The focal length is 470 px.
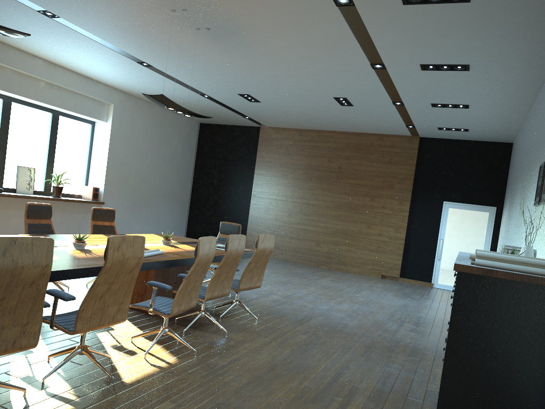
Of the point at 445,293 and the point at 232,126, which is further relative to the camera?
the point at 232,126

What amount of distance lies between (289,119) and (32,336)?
9.75 meters

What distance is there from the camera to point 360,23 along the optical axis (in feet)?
18.0

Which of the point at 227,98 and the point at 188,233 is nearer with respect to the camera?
the point at 227,98

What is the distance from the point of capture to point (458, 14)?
4919mm

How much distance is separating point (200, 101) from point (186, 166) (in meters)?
3.24

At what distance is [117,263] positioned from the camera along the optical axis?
343cm

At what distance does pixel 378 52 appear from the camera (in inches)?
250

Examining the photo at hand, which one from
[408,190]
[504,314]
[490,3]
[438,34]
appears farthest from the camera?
[408,190]

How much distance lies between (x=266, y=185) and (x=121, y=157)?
160 inches

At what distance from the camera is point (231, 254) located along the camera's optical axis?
16.6 ft

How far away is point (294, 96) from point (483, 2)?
5132 mm

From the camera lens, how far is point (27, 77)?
902 centimetres

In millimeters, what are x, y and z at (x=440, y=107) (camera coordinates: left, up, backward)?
(-3137, 2212, -8809)

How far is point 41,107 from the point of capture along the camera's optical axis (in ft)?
32.2

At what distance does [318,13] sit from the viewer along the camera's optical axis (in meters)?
5.36

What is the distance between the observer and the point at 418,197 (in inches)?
471

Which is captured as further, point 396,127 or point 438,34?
point 396,127

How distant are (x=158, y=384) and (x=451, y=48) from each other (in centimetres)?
514

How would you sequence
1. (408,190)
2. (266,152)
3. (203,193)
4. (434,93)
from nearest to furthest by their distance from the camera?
1. (434,93)
2. (408,190)
3. (266,152)
4. (203,193)

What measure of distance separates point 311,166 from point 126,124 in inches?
194

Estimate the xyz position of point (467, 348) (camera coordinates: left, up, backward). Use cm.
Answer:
(-147, -92, -355)

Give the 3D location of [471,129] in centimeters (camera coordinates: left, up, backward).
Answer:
(-436, 211, -1032)
